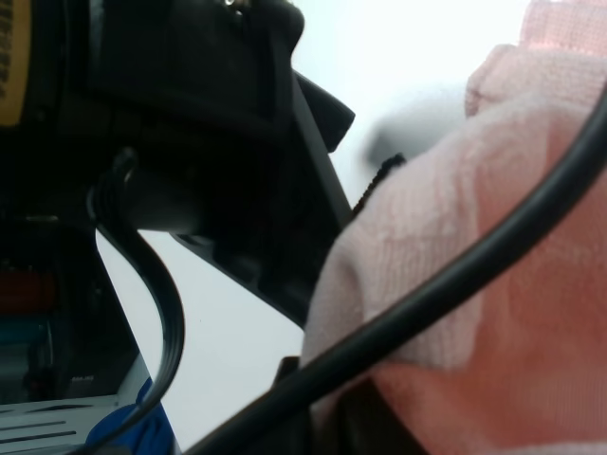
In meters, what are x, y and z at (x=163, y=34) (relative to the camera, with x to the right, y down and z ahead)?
(-0.034, -0.046, 0.138)

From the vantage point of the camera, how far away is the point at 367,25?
25.1 centimetres

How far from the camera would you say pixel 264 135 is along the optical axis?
0.523ft

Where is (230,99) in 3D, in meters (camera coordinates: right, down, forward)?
(-0.020, -0.034, 0.152)

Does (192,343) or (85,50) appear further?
(192,343)

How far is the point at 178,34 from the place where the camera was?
0.141 m

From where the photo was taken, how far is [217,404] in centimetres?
34.3

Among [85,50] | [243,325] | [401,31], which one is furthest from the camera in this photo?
[243,325]

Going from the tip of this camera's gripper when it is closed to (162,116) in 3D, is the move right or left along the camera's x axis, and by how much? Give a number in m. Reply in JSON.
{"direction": "left", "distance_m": 0.037}

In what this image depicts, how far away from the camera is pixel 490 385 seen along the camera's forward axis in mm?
104

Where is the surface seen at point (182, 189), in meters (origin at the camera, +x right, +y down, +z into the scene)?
(-0.034, -0.011, 0.160)

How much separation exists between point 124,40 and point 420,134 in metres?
0.124

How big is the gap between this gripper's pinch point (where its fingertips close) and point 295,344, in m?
0.164

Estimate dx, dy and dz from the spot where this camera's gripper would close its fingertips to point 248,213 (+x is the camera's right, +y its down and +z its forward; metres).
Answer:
(-0.020, -0.035, 0.056)

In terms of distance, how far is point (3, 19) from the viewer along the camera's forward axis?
118 mm

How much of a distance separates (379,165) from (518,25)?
75 mm

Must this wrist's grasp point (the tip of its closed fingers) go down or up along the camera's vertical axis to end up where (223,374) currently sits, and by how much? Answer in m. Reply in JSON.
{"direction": "down", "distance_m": 0.055}

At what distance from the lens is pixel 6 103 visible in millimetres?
120

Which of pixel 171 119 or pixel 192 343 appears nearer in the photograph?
pixel 171 119

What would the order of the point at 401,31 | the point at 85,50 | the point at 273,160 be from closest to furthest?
1. the point at 85,50
2. the point at 273,160
3. the point at 401,31

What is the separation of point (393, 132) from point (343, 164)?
32 millimetres

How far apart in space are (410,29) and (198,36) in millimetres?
112

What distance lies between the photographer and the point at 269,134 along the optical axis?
0.526ft

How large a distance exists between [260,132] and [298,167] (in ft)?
0.056

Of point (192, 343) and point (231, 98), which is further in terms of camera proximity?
point (192, 343)

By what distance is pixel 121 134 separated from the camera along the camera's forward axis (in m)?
0.137

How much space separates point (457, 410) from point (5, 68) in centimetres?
11.0
